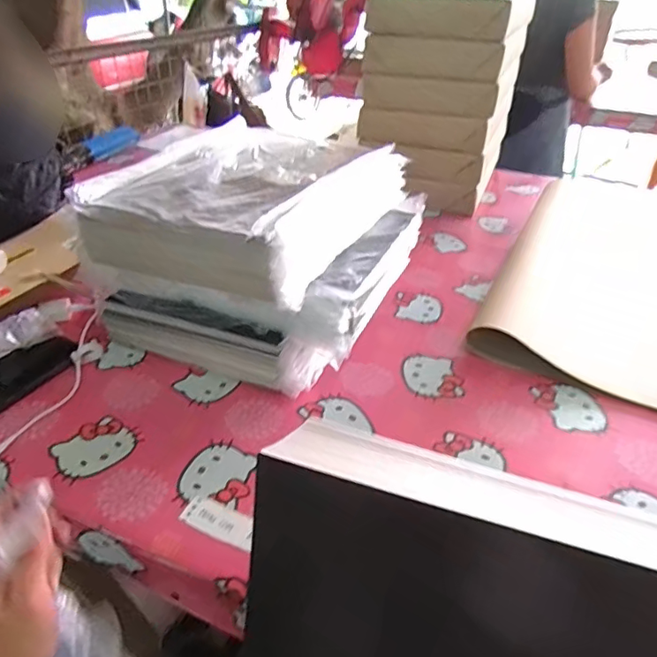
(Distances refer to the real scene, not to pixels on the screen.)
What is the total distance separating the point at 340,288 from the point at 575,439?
0.310 metres

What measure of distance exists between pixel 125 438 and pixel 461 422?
1.241ft

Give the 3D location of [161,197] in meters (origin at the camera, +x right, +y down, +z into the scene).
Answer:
(-0.198, -0.155, 0.614)

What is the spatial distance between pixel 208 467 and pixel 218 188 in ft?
1.111

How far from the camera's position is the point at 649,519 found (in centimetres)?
30.3

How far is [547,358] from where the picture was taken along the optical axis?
66.9 centimetres

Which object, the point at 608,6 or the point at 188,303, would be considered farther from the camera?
the point at 608,6

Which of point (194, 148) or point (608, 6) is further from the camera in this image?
point (608, 6)

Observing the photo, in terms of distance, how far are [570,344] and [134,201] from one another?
0.568 meters

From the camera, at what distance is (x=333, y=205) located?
642 mm

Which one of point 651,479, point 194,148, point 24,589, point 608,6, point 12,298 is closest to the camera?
point 24,589

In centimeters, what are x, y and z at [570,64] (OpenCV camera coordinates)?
(78.0, -84.8, 170.7)

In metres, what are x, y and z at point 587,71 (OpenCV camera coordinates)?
(0.842, -0.836, 1.724)

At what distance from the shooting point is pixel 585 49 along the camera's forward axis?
1661 millimetres

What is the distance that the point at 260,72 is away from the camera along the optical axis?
1926mm

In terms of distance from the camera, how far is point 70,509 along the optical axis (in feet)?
1.606

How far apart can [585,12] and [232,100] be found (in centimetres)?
117.4

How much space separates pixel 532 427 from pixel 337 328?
0.817ft

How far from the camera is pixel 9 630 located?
29.3 cm

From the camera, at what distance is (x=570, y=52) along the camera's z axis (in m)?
1.674

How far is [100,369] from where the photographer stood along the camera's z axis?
25.93 inches

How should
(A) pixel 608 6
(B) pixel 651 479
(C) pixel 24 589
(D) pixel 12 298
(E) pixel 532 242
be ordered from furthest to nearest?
1. (A) pixel 608 6
2. (E) pixel 532 242
3. (D) pixel 12 298
4. (B) pixel 651 479
5. (C) pixel 24 589

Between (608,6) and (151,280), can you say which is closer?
(151,280)
